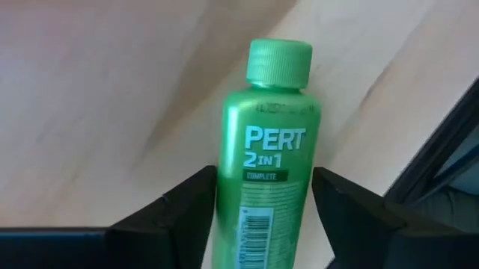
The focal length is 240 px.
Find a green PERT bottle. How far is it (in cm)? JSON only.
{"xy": [272, 114], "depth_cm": 8.1}
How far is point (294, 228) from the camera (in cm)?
9.7
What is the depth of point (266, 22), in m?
0.103
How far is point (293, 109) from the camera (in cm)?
8.2
